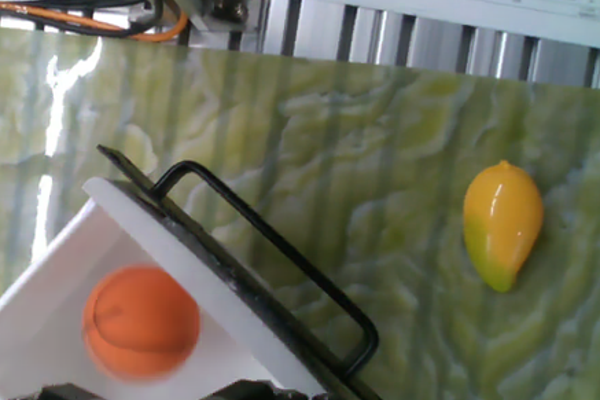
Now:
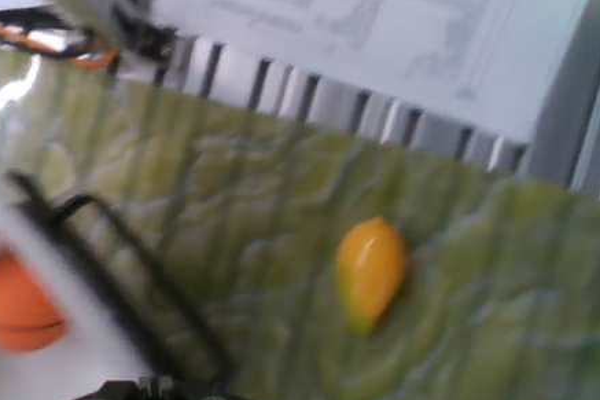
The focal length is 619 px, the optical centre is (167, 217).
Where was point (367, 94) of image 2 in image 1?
[471, 28]
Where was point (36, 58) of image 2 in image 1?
[101, 39]
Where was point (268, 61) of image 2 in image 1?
[354, 7]
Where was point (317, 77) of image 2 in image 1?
[412, 17]
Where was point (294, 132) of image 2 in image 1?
[394, 80]
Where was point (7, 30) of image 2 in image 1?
[69, 15]
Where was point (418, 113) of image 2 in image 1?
[532, 42]
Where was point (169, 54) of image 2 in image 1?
[243, 14]
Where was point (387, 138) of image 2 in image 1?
[501, 73]
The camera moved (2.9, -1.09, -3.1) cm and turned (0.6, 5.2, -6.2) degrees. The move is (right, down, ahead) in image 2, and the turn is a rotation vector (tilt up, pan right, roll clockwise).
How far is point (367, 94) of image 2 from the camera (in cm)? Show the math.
Same point in image 1: (471, 28)
Lens distortion: small
With the camera's turn undone = (471, 28) rotated by (-0.6, -5.2, 6.2) degrees = (421, 72)
Disparity in x = 421 - 367 = 54 px
Pixels from centre = 421 - 167 = 254 px
Depth = (focal length * move right - pixels from centre * move ahead) / disparity = (619 * 2.9 - 254 * (-3.1)) / 54 = (1795.1 - (-787.4)) / 54 = 2582.5 / 54 = 47.8 cm
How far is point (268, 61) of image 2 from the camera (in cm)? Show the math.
Same point in image 1: (354, 7)
Lens distortion: small
With the camera's turn undone = (354, 7) rotated by (-0.6, -5.2, 6.2) degrees = (314, 37)
Disparity in x = 314 - 268 = 46 px
Pixels from centre = 314 - 167 = 147 px
Depth = (focal length * move right - pixels from centre * move ahead) / disparity = (619 * 2.9 - 147 * (-3.1)) / 46 = (1795.1 - (-455.7)) / 46 = 2250.8 / 46 = 48.9 cm
